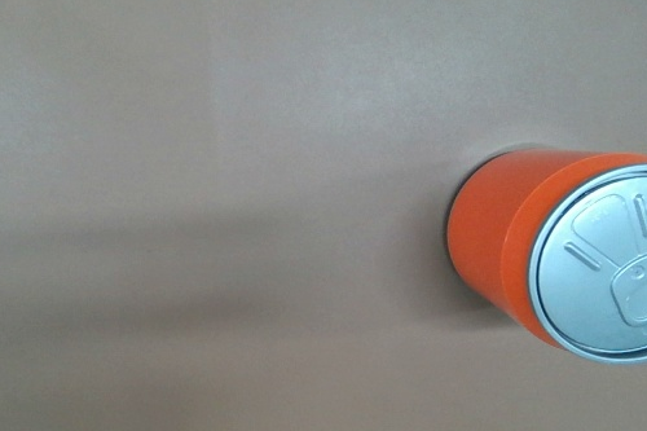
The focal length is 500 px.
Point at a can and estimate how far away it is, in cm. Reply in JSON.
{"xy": [567, 238], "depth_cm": 39.6}
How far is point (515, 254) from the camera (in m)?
0.426
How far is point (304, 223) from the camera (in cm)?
60.9
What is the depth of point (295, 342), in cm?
64.7
